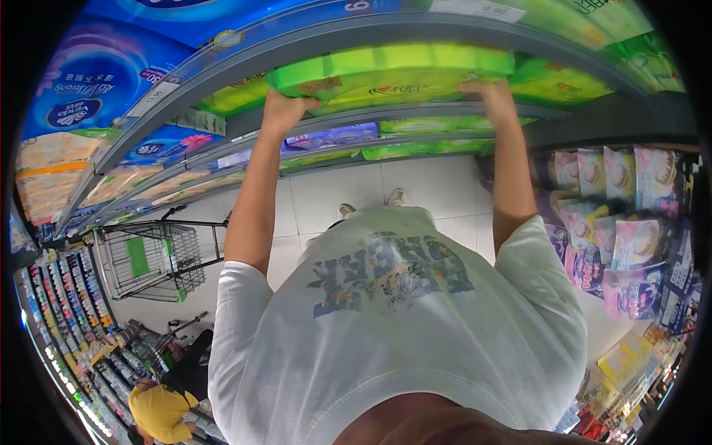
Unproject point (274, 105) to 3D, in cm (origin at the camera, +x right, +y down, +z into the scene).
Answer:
(-12.7, -17.5, 28.3)

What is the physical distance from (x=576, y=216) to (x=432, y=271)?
567 mm

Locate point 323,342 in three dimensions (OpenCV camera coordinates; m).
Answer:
(-0.036, 0.112, 0.196)

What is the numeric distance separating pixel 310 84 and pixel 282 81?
0.04 meters

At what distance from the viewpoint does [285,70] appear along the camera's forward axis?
0.22m

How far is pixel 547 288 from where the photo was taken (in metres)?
0.18

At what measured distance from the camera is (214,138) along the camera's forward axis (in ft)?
1.62

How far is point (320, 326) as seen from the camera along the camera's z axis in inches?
8.41

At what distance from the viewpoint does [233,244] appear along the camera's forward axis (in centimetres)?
29.3

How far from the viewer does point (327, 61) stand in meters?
0.22

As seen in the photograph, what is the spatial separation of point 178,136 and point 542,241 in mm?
742

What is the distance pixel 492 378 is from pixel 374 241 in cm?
23.7

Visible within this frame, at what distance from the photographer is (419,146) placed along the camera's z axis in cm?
104.2

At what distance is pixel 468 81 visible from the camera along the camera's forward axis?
0.27m

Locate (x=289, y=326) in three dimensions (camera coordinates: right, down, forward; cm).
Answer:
(-7.7, 10.8, 21.8)

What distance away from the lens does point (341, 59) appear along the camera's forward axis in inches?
8.59
